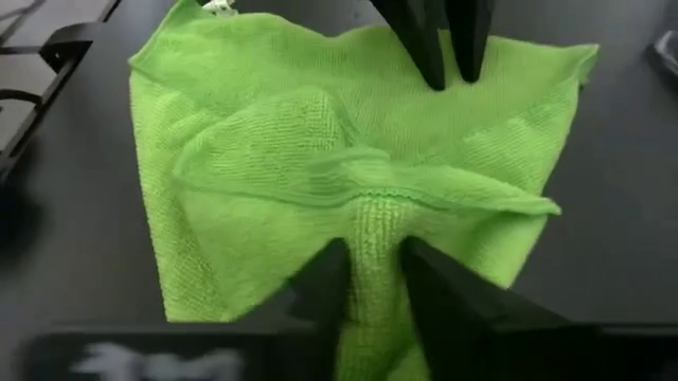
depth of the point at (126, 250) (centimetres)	16.2
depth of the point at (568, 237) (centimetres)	15.8
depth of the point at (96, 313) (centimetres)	14.6
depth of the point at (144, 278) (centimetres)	15.4
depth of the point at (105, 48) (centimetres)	24.8
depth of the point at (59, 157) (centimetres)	19.4
